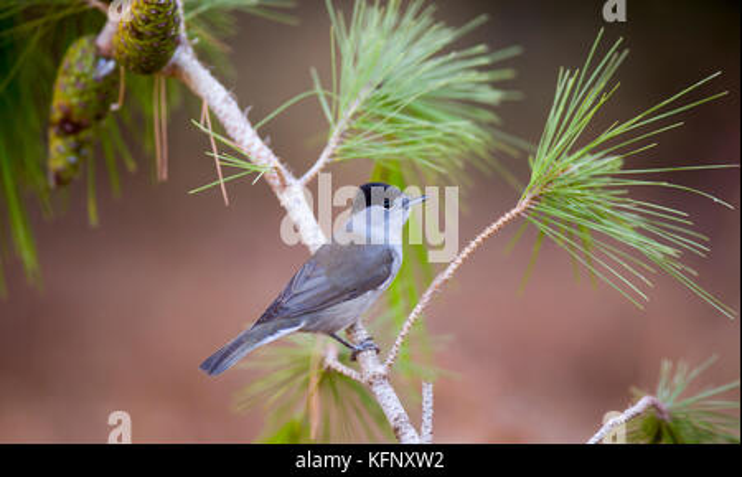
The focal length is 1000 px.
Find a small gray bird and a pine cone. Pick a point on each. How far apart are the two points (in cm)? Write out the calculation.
Small gray bird: pixel (333, 278), depth ≈ 52.5 cm
Pine cone: pixel (78, 106), depth ≈ 53.6 cm
Offset in the image plane ≈ 16.5 cm
Depth offset = 53.6 − 52.5 = 1.1 cm
Distance = √(offset in the image plane² + depth offset²) = √(16.5² + 1.1²) = 16.5 cm
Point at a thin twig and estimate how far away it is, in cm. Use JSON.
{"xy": [450, 274], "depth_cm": 42.6}
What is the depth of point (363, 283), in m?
0.534
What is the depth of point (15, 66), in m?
0.594
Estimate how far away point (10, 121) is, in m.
0.618
